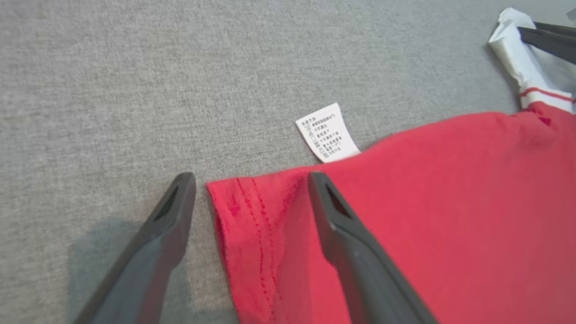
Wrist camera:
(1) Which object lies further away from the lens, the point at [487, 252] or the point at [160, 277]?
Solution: point at [487, 252]
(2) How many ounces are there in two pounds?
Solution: 32 ounces
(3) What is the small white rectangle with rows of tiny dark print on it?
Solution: It is a label attached to the fabric.
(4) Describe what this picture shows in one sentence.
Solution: Two dark gripper fingers are positioned around the edge of a piece of red fabric lying on a grey surface, with another dark tip touching white fabric in the upper right corner.
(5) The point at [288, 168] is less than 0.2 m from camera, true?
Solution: Yes.
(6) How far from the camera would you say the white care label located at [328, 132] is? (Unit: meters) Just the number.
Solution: 0.147
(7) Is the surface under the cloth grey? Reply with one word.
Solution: Yes
